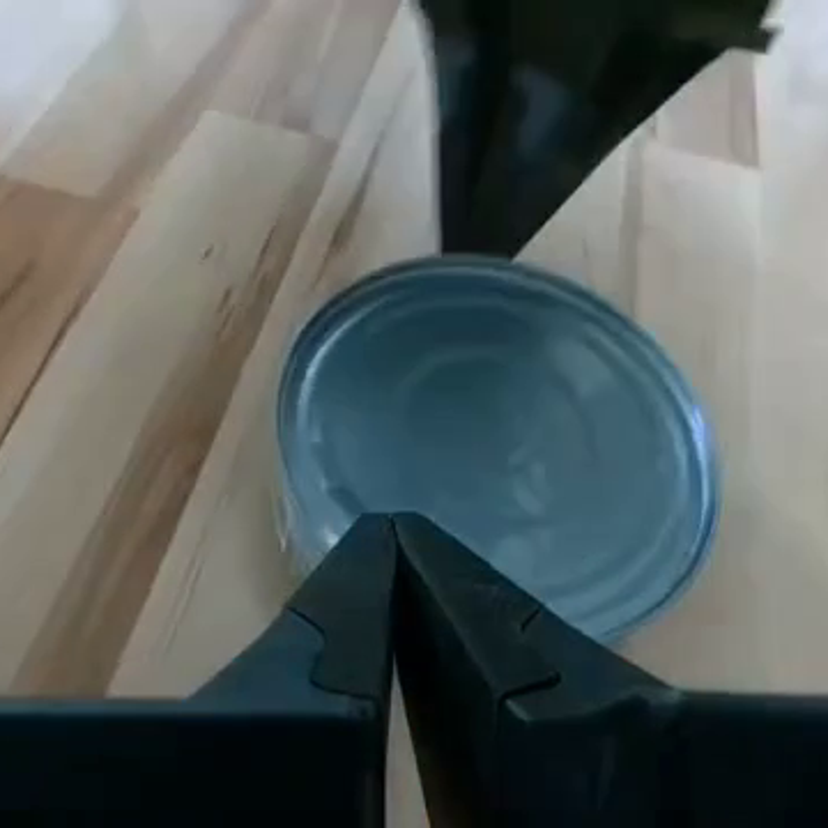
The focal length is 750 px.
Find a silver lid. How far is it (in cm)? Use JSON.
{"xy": [491, 410], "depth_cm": 14.7}
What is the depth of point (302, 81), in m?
0.243
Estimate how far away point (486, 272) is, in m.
0.155
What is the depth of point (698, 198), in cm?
23.2
